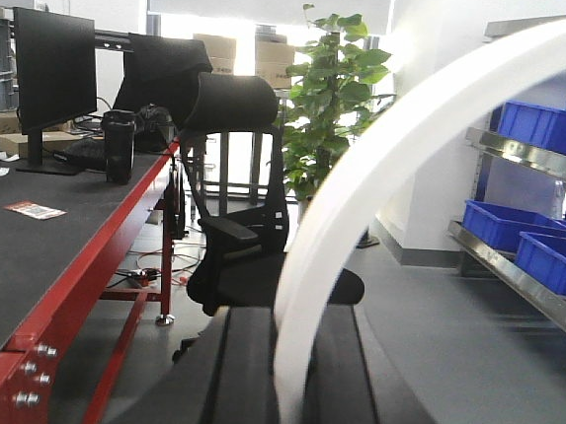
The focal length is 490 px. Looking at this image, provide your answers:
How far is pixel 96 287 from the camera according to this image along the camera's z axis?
0.970 m

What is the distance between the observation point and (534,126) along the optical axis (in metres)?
2.039

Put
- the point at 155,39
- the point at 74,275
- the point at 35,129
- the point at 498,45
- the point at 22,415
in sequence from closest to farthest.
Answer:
1. the point at 498,45
2. the point at 22,415
3. the point at 74,275
4. the point at 35,129
5. the point at 155,39

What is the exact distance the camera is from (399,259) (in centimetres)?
288.7

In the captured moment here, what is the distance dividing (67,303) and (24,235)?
29.0 centimetres

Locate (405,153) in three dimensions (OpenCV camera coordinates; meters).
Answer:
(0.020, -0.010, 0.080)

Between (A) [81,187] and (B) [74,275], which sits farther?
(A) [81,187]

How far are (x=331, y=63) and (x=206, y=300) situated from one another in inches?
73.76

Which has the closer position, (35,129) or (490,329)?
(35,129)

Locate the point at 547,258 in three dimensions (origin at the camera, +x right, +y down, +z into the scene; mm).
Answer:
(1069, 189, 1998)

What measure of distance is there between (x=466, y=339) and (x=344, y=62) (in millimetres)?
1735

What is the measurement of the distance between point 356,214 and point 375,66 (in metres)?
3.108

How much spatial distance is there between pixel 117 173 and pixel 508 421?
155.1 cm

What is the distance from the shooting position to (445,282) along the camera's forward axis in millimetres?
2736

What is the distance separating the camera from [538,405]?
1824mm

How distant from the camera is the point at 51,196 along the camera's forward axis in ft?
4.137

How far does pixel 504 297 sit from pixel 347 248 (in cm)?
282.9

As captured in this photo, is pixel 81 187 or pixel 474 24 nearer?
pixel 81 187

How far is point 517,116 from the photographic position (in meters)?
2.141

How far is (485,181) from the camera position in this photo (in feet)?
8.687

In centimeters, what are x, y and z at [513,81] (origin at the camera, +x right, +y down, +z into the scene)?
(3.7, -2.1, 7.8)

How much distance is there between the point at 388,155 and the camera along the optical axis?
0.260ft

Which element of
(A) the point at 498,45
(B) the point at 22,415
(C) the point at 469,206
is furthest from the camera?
(C) the point at 469,206
